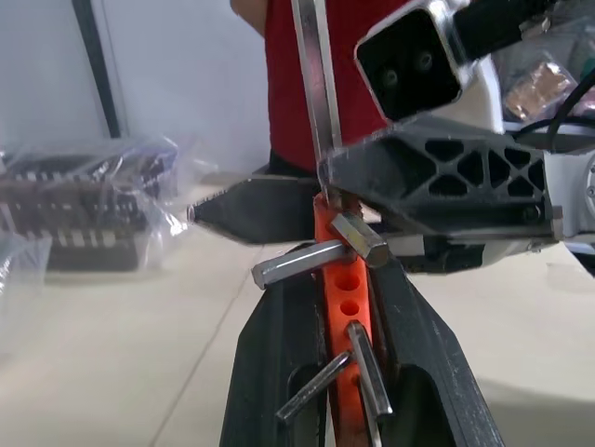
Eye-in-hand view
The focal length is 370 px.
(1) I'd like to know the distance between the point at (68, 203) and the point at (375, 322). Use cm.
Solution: 41.1
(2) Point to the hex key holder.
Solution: (342, 279)
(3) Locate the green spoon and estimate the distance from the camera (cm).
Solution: Not in this picture
